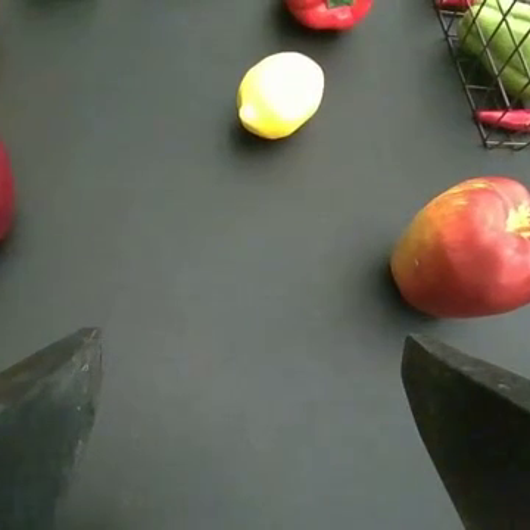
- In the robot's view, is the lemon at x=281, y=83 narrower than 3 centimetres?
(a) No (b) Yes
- (a)
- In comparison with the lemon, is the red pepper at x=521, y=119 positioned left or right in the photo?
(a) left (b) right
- (b)
